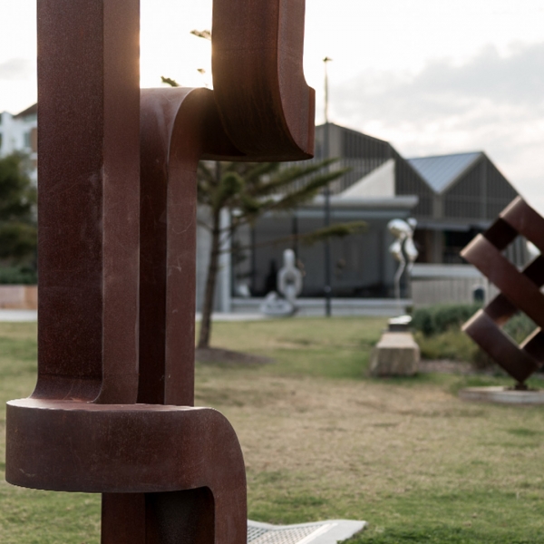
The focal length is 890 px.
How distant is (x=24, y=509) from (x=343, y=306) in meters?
27.0

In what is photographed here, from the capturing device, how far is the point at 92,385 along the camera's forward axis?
3.23 m

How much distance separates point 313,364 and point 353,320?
1287cm

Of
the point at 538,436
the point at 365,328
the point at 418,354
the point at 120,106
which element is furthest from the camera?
the point at 365,328

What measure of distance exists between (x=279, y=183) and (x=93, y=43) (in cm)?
1221

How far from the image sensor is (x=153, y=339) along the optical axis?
365cm

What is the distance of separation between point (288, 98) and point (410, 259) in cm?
1655

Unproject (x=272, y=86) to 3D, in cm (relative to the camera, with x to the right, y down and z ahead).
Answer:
(0, -73, 350)

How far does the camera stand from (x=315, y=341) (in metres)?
18.1

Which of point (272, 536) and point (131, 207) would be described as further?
point (272, 536)

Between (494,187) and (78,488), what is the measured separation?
57.9 meters

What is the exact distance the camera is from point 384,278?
123 ft

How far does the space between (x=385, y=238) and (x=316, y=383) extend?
25.6m

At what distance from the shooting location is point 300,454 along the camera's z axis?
22.5 ft

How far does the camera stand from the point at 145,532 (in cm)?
347

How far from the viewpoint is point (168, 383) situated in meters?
3.65

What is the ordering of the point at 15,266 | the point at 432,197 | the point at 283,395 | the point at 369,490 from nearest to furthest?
the point at 369,490, the point at 283,395, the point at 15,266, the point at 432,197

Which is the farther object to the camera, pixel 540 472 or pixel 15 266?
pixel 15 266

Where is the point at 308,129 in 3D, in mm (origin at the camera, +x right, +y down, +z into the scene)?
(159, -616, 3830)

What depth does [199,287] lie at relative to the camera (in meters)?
30.2

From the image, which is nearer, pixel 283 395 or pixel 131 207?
pixel 131 207

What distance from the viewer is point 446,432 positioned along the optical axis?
7914mm

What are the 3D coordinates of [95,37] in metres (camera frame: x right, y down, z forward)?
(-0.64, -0.86, 3.24)
